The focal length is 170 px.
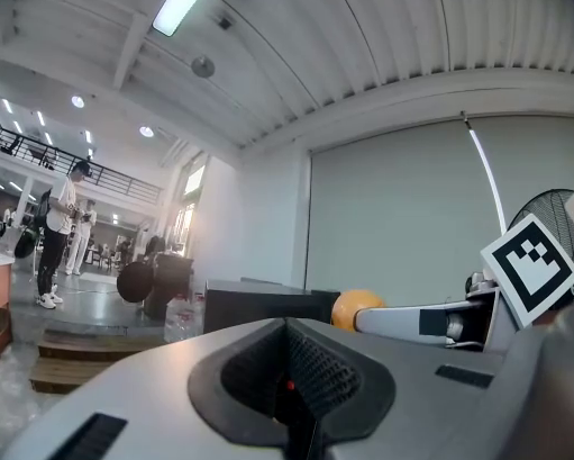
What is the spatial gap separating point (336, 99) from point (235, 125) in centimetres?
139.8

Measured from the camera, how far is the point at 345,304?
0.18 metres

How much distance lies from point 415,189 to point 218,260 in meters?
2.61

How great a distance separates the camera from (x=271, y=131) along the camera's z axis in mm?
2286

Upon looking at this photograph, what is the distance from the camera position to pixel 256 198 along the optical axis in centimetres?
224.0

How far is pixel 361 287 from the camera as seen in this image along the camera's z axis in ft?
4.72

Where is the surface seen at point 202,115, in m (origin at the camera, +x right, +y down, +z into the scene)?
(-1.148, -1.588, 1.964)

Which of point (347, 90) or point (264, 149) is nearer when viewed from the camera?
point (347, 90)

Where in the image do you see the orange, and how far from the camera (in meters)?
(354, 308), 0.172 meters

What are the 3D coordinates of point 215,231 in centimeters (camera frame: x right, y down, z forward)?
(-119.1, 1.4, 270.0)

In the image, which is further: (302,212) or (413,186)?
(302,212)

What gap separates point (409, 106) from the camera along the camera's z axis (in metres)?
1.30

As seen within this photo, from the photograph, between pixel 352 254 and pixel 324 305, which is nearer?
pixel 324 305

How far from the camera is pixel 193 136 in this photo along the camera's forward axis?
201.2 centimetres

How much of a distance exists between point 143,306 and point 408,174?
3.90 m

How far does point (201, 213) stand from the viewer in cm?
319.8

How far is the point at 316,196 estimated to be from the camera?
1976 millimetres

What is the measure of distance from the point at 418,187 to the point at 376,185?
1.306 feet
